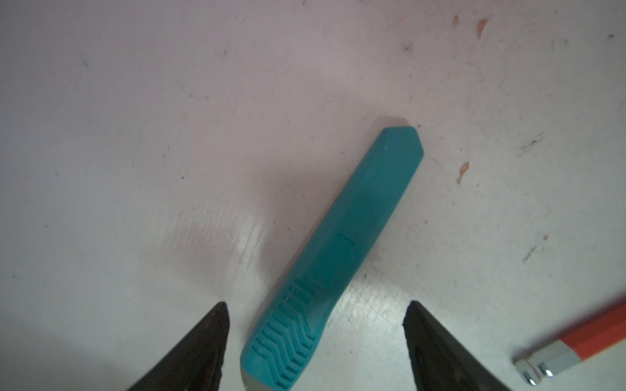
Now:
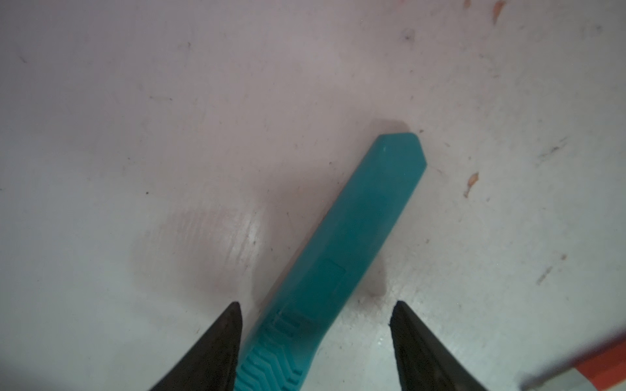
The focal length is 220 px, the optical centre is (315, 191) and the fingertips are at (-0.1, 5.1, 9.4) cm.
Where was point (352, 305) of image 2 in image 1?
[359, 280]
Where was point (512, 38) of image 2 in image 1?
[494, 49]
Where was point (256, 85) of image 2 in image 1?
[280, 86]
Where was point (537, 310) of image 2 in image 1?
[524, 285]
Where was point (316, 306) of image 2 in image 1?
[329, 276]
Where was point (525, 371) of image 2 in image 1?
[515, 344]
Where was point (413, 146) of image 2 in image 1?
[412, 138]
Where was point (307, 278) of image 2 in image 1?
[321, 251]
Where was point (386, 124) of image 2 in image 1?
[389, 120]
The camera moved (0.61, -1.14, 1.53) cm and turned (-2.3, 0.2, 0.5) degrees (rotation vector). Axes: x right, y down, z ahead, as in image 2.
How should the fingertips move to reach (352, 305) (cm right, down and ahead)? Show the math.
In image 1: (359, 280)
Lens distortion: small
With the camera's turn undone = (359, 280) rotated by (2.3, -0.2, -0.5) degrees = (358, 269)
Shift in y = 269 - 305 = -36 px
Pixels from centre = 269 - 191 = 78 px
Depth = (focal length * move down - pixels from centre * move ahead) / shift = (220 * (-1.14) - 78 * 1.53) / (-36) = (-250.8 - 119.34) / (-36) = -370.14 / (-36) = 10.3 cm
Right of the camera: about 1.8 cm
Down from the camera: about 5.0 cm
Offset = (right, down, depth) - fingertips = (1.8, 5.0, 10.3) - (-0.1, 5.1, 9.4) = (1.9, -0.1, 0.9) cm
Between the fingers? maybe
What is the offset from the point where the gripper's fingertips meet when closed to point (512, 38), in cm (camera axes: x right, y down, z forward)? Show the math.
In image 1: (494, 49)
Lens distortion: small
With the camera's turn undone = (494, 49) rotated by (2.3, -0.2, -0.5) degrees = (496, 35)
Shift in x = 496 - 512 = -16 px
Pixels from centre = 496 - 315 = 181 px
Depth = (focal length * move right - pixels from centre * move ahead) / shift = (220 * 0.61 - 181 * 1.53) / (-16) = (134.2 - 276.93) / (-16) = -142.73 / (-16) = 8.9 cm
Right of the camera: about 8.1 cm
Down from the camera: about -5.9 cm
Offset = (right, down, depth) - fingertips = (8.1, -5.9, 8.9) - (-0.1, 5.1, 9.4) = (8.2, -11.0, -0.5) cm
Between the fingers? no
